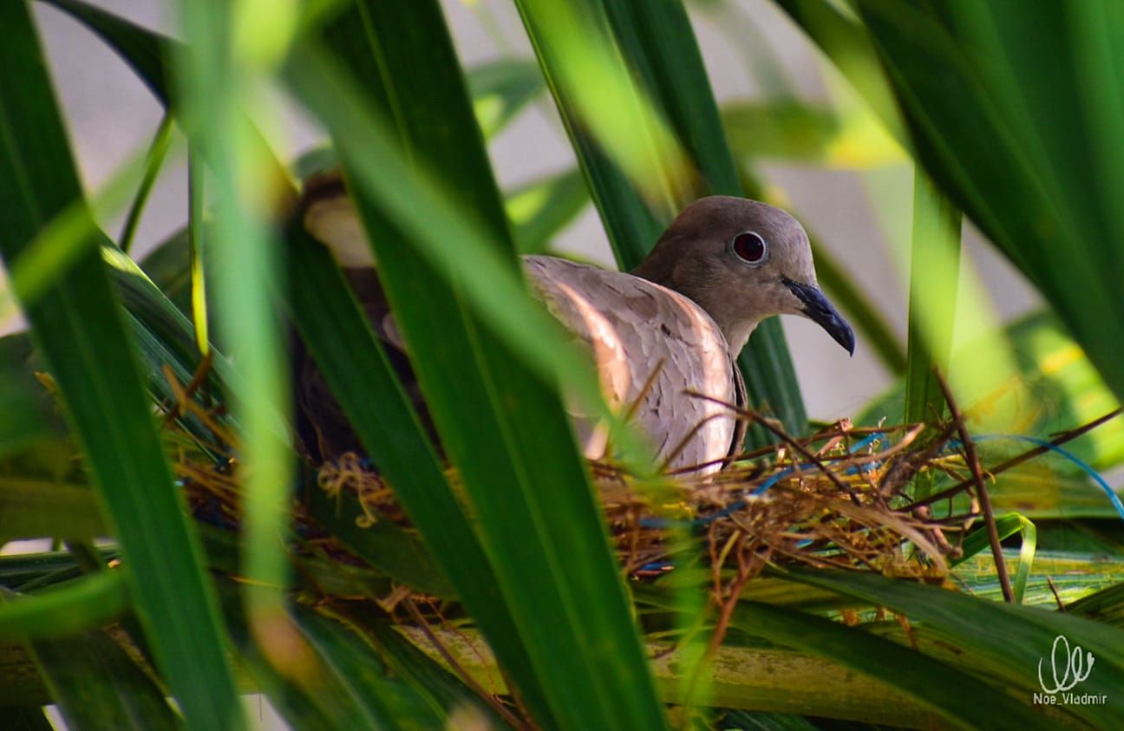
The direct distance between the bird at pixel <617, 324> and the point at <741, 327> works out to 15.0 cm.
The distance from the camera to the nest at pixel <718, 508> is 42.6 cm.
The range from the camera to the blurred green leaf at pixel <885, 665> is 36.7 cm.
